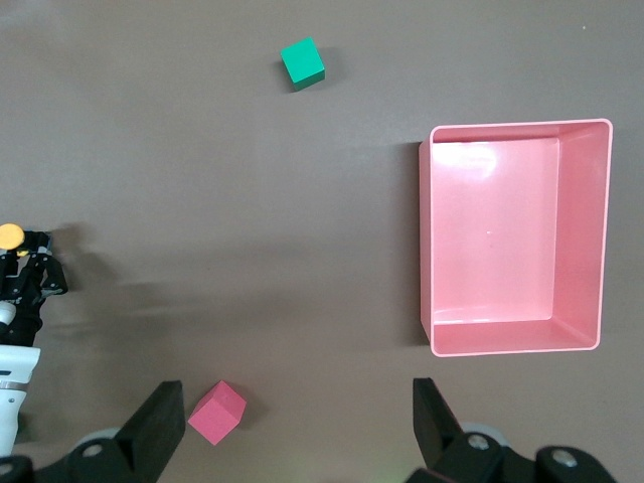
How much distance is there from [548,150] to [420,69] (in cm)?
24.0

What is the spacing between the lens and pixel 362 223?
2.065 ft

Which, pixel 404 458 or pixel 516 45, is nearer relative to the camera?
pixel 516 45

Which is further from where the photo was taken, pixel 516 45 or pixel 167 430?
pixel 516 45

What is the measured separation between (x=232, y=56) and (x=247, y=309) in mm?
400

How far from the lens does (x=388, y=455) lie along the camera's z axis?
0.693 m

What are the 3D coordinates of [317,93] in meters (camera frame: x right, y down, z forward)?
(-0.011, -0.231, 0.599)

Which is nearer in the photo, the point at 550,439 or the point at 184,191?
the point at 184,191

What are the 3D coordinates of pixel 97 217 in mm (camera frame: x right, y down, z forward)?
(-371, -41, 630)

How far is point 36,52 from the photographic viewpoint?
59.0 cm

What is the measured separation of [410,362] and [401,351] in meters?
0.025

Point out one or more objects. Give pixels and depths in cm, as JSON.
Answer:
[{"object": "button", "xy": [11, 236], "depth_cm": 52.3}, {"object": "red cube", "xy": [216, 412], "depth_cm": 61.3}]

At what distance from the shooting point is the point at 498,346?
57.1cm

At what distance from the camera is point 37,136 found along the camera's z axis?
61.0 centimetres

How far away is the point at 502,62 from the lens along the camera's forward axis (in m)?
0.589

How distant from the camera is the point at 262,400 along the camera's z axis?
67.8cm

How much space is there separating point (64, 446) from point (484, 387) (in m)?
0.754

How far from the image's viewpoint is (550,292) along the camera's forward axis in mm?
644
